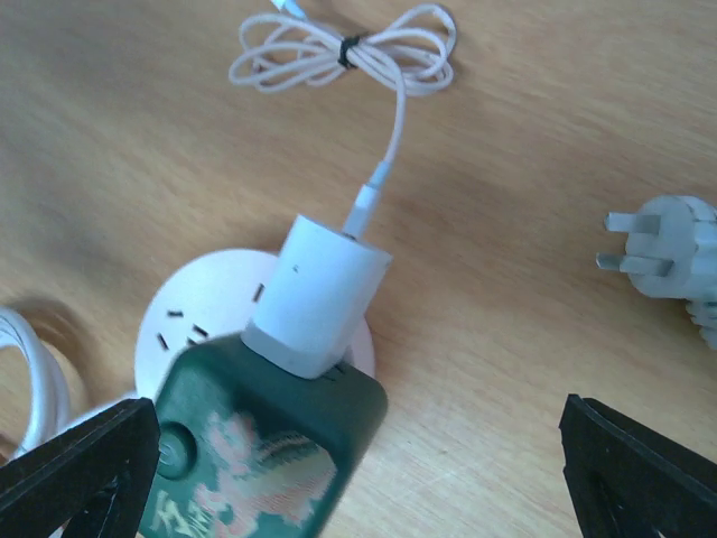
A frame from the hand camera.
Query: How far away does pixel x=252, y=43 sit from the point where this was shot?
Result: 21.1 cm
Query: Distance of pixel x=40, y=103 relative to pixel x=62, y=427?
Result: 17.6 cm
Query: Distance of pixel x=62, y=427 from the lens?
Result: 21.7 cm
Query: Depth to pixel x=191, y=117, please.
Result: 21.9 cm
